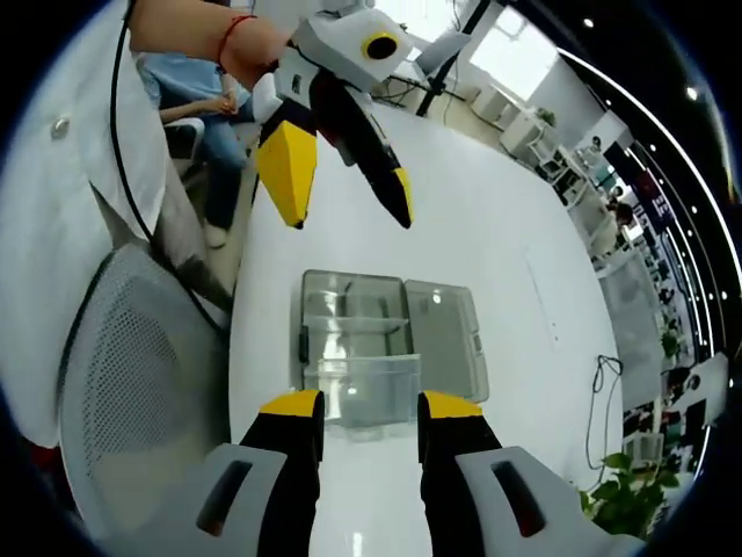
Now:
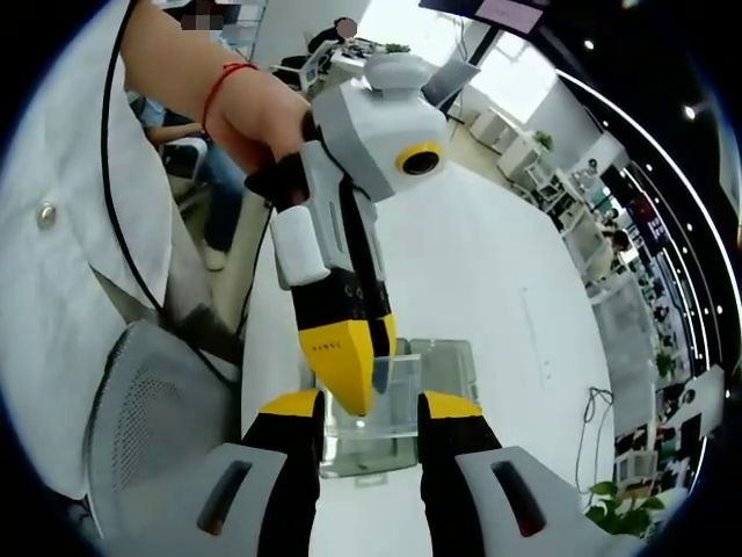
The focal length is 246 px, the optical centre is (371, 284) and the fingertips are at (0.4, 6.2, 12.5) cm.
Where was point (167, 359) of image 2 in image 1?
[152, 286]
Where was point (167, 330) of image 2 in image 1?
[155, 260]
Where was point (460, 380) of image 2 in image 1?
[462, 329]
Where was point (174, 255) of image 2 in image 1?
[167, 199]
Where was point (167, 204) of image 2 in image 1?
[162, 151]
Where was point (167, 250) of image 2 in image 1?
[160, 190]
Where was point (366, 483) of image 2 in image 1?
[363, 438]
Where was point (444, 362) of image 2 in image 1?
[444, 309]
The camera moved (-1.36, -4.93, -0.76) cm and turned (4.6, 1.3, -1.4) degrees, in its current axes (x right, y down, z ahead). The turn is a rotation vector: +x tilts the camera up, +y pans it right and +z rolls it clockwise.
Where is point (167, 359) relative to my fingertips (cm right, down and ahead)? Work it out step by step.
Match in image 1: (152, 286)
Lens distortion: too large to triangulate
Estimated depth ~ 13.7 cm
Right of the camera ~ -16.1 cm
Down from the camera ~ 5.9 cm
Offset = (right, down, depth) - fingertips = (-16.1, 5.9, 13.7) - (0.4, 6.2, 12.5) = (-16.5, -0.3, 1.2) cm
Would closing now pinch that exact spot? no
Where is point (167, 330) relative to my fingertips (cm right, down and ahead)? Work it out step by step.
Match in image 1: (155, 260)
Lens distortion: too large to triangulate
Estimated depth ~ 14.2 cm
Right of the camera ~ -16.2 cm
Down from the camera ~ 3.6 cm
Offset = (right, down, depth) - fingertips = (-16.2, 3.6, 14.2) - (0.4, 6.2, 12.5) = (-16.6, -2.6, 1.7) cm
Would closing now pinch that exact spot? no
